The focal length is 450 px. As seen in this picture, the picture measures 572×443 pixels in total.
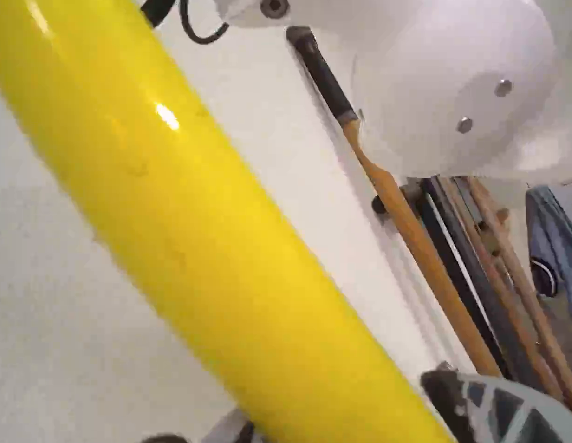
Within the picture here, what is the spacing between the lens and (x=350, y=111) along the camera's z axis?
2.296 feet

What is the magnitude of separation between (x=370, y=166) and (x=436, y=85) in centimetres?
56.6

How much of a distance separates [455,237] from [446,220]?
39 mm

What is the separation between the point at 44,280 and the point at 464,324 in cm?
59.0

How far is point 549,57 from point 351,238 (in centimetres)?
51.2

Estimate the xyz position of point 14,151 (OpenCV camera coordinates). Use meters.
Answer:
(-0.173, -0.044, 0.298)

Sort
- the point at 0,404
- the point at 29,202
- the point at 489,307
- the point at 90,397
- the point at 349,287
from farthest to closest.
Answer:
the point at 489,307, the point at 349,287, the point at 29,202, the point at 90,397, the point at 0,404

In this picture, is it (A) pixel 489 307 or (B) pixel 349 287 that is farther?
(A) pixel 489 307

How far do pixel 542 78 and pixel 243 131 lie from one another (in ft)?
1.346

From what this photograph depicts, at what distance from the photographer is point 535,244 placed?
1270 millimetres

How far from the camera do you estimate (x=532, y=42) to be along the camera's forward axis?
0.133 meters

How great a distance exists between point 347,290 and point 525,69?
455 mm

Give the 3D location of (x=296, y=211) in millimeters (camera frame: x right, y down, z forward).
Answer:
(10, -13, 550)

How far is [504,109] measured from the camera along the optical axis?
0.143 m

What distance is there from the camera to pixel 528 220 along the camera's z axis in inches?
51.14

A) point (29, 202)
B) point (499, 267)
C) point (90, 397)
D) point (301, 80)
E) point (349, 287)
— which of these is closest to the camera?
point (90, 397)

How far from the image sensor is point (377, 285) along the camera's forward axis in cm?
64.7

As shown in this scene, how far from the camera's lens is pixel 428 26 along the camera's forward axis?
0.128 m

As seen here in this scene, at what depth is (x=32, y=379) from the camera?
0.820ft

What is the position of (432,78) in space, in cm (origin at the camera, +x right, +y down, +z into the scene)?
(4.4, -4.5, 13.5)

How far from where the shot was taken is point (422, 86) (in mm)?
137

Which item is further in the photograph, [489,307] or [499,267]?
[499,267]

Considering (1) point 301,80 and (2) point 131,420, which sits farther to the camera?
(1) point 301,80
